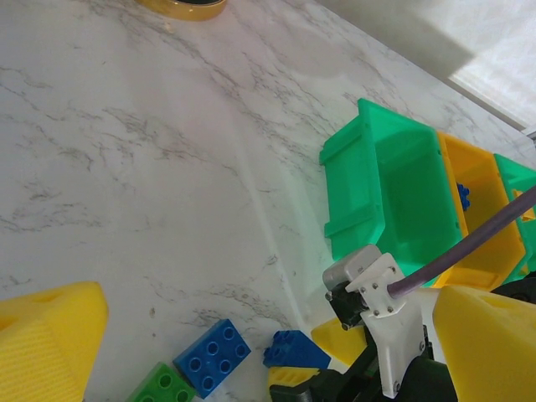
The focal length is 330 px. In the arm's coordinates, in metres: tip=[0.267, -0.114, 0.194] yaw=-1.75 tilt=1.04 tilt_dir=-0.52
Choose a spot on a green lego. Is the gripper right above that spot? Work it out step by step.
Green lego: pixel (162, 384)
Going straight down, the gripper lands at: (147, 328)
Offset right in the image ≈ 0.012 m
Offset up in the image ≈ -0.036 m
Image right, in the arm's axes = (cos(yaw), sin(yaw)) = (cos(-1.75), sin(-1.75)) = (-0.178, -0.984)
Image up, in the arm's axes = (-sin(yaw), cos(yaw)) = (0.984, -0.178)
Move = offset right × image right + offset up × image up = 0.012 × (-0.178, -0.984) + (-0.036) × (0.984, -0.178) = (-0.038, -0.005) m
Target = tip + move = (0.267, -0.114) + (-0.038, -0.005) = (0.229, -0.119) m
Length of the move = √((-0.038)² + (-0.005)²) = 0.038 m
Lined up (within 0.02 m)? 0.038 ≥ 0.02, so no
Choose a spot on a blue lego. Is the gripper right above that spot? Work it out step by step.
Blue lego: pixel (214, 355)
Going straight down, the gripper lands at: (147, 328)
Offset right in the image ≈ 0.046 m
Offset up in the image ≈ -0.018 m
Image right, in the arm's axes = (cos(yaw), sin(yaw)) = (cos(-1.75), sin(-1.75)) = (-0.178, -0.984)
Image up, in the arm's axes = (-sin(yaw), cos(yaw)) = (0.984, -0.178)
Move = offset right × image right + offset up × image up = 0.046 × (-0.178, -0.984) + (-0.018) × (0.984, -0.178) = (-0.026, -0.042) m
Target = tip + move = (0.267, -0.114) + (-0.026, -0.042) = (0.241, -0.156) m
Length of the move = √((-0.026)² + (-0.042)²) = 0.049 m
Lined up (within 0.02 m)? 0.049 ≥ 0.02, so no
